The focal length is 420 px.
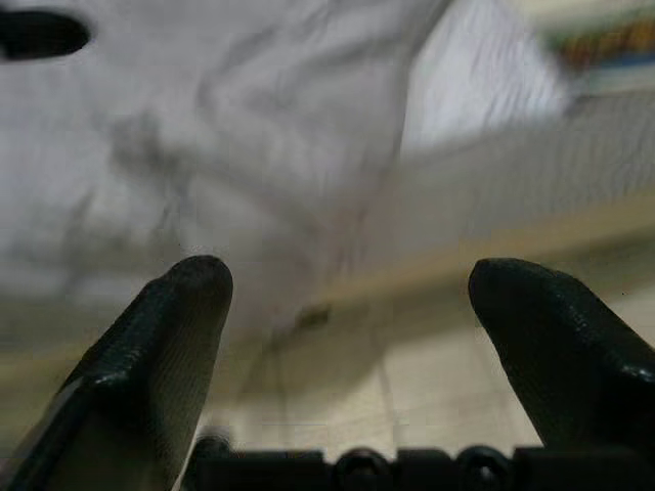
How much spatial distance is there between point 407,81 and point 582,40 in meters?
0.23

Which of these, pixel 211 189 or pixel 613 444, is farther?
pixel 211 189

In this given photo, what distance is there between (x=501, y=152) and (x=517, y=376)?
420 millimetres

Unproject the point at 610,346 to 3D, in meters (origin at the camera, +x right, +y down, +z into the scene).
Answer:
(0.042, 0.015, 0.061)

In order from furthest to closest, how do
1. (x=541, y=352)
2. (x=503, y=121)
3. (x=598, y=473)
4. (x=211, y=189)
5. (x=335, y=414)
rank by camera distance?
(x=335, y=414), (x=503, y=121), (x=211, y=189), (x=541, y=352), (x=598, y=473)

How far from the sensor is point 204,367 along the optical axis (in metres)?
0.08

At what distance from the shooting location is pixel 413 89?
1.465 ft

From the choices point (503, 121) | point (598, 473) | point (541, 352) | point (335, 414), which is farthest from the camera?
point (335, 414)

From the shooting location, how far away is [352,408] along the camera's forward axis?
76.5 centimetres

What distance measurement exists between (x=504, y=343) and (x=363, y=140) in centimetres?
34.4

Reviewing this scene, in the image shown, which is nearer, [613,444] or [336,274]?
[613,444]

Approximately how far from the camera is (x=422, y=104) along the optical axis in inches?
18.37

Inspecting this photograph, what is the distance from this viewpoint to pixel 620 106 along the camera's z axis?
0.44 m

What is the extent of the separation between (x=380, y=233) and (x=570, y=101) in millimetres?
252

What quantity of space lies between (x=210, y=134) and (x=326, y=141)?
0.365ft

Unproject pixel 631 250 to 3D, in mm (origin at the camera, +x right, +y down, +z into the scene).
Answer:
(634, 17, 859)

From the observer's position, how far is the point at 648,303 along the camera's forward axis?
81.0 cm

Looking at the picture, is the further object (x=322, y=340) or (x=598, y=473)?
(x=322, y=340)

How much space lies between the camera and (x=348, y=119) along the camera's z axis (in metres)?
0.41

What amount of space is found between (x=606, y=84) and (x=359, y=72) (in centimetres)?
27.4

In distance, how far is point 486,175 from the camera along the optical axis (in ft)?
1.56

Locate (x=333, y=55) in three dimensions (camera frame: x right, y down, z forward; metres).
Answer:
(0.006, -0.193, 0.429)

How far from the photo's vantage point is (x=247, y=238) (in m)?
0.40
